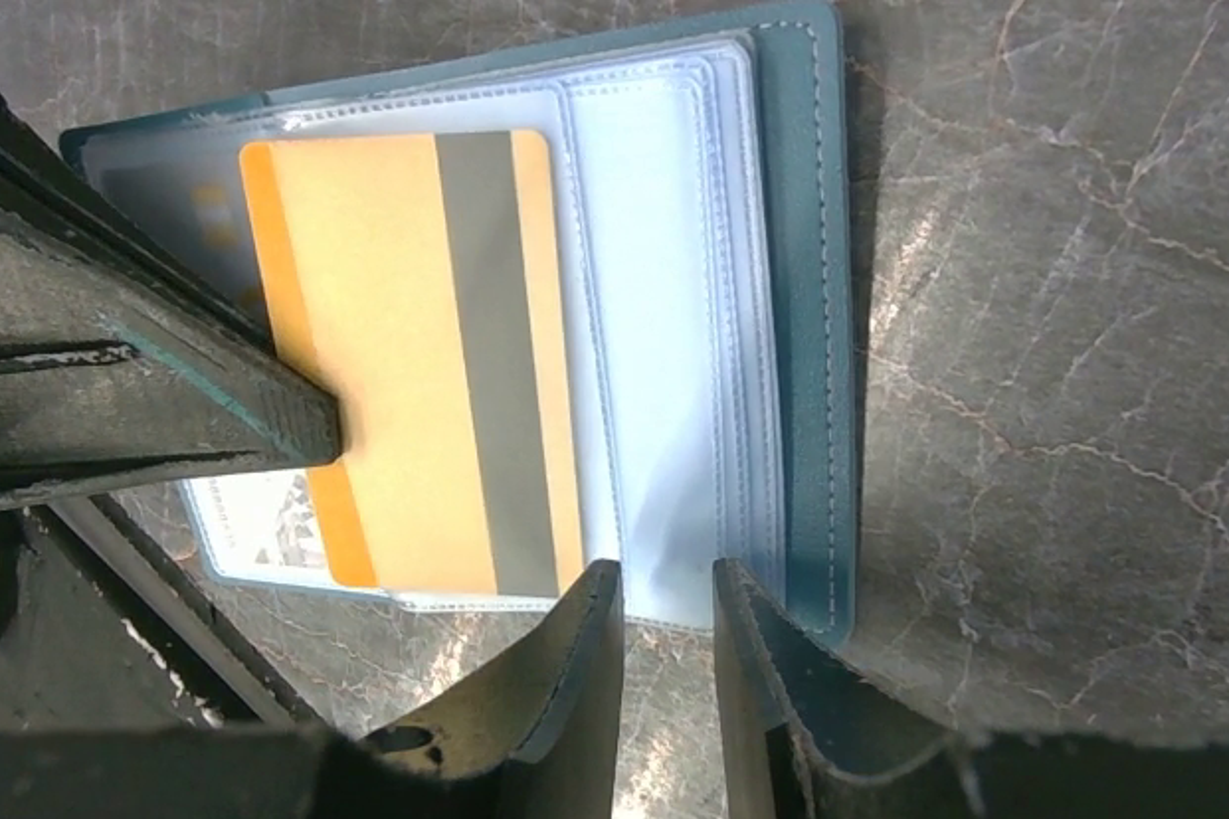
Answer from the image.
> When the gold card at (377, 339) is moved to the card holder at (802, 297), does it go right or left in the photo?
Right.
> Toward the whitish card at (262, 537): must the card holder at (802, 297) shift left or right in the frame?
Left.
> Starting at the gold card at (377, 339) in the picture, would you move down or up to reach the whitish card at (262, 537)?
Down.
